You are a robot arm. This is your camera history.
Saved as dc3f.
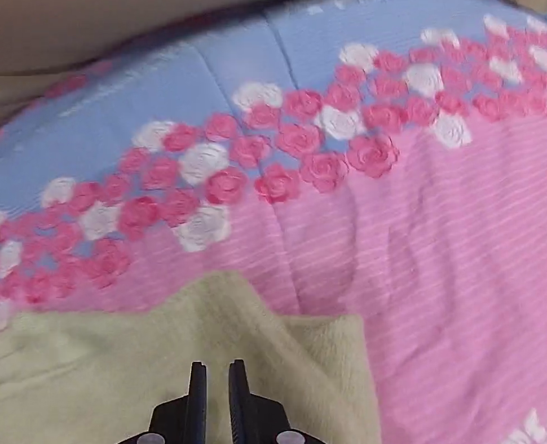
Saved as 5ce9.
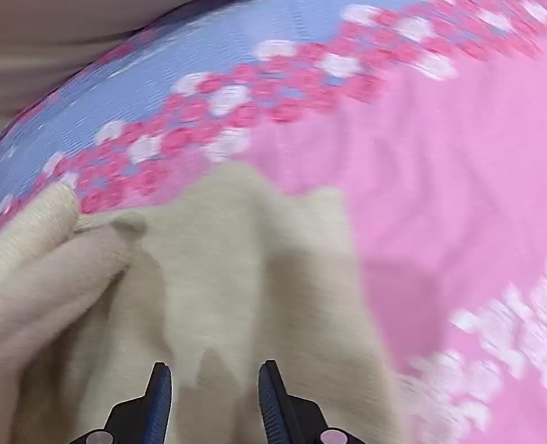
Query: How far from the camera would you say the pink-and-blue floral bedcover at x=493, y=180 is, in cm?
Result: 18.7 centimetres
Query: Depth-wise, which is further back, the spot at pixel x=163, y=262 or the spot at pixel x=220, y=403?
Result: the spot at pixel x=163, y=262
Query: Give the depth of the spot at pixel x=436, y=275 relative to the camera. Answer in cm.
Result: 17.0 centimetres
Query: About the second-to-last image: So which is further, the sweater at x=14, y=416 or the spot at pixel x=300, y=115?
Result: the spot at pixel x=300, y=115
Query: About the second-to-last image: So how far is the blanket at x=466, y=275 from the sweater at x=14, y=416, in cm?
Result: 27.6 centimetres
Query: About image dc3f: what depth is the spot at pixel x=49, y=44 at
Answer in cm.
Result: 32.8 centimetres
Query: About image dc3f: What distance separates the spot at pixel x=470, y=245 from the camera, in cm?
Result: 17.4 centimetres
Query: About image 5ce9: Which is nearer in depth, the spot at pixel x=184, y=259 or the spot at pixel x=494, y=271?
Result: the spot at pixel x=494, y=271
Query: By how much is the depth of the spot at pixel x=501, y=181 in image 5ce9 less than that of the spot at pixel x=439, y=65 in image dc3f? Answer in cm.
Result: 6.7 centimetres
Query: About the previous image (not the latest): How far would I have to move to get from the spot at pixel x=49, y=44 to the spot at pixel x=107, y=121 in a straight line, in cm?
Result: 17.5 centimetres
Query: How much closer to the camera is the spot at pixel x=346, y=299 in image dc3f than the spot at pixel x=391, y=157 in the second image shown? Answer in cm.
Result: 4.7 centimetres
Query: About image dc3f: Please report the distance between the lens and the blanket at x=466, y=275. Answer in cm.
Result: 16.5 centimetres
